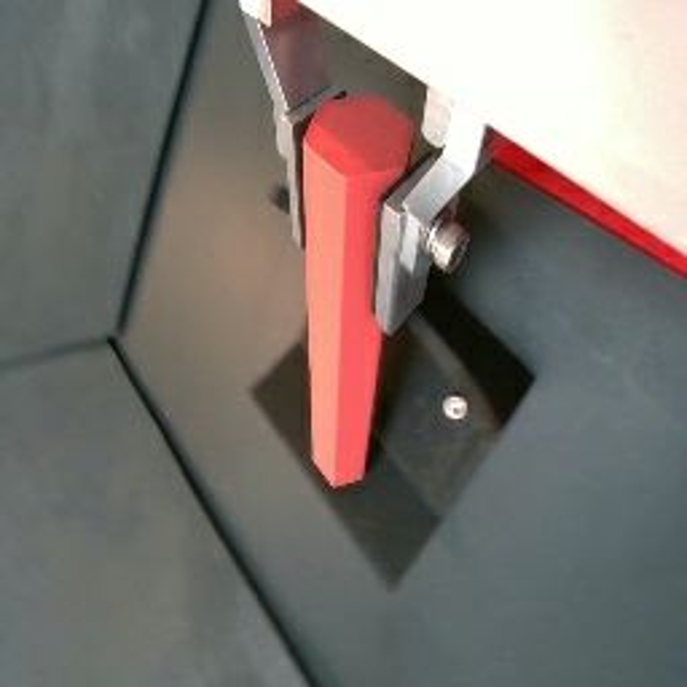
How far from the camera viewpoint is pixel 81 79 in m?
0.30

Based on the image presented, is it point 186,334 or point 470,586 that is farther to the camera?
point 186,334

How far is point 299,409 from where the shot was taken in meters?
0.25

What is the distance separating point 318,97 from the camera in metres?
0.13

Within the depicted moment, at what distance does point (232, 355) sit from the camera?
1.038 feet

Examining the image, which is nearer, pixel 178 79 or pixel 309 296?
pixel 309 296

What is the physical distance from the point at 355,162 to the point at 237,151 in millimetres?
202

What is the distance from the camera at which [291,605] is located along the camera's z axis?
0.31 m

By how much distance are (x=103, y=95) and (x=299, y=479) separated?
25.6 centimetres

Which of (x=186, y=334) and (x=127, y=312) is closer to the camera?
(x=186, y=334)

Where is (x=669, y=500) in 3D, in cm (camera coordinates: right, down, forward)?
(14.3, 5.0, 17.8)

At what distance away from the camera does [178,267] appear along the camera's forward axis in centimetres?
34.0

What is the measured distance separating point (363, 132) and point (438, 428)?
13.8cm

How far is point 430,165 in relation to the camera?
0.11 meters

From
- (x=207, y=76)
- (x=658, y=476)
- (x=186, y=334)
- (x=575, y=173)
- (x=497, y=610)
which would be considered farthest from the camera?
(x=186, y=334)

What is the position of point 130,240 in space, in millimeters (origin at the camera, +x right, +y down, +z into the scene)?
(-175, -66, 355)

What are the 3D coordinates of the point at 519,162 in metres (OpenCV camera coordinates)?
(0.072, -0.053, 0.163)

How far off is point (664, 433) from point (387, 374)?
127mm

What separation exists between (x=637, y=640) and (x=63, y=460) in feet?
1.36

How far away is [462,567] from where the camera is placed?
0.23 meters

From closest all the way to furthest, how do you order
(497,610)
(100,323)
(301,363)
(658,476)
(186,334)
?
(658,476)
(497,610)
(301,363)
(186,334)
(100,323)

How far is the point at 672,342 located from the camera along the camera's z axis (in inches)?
6.76

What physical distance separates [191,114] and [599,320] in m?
0.29
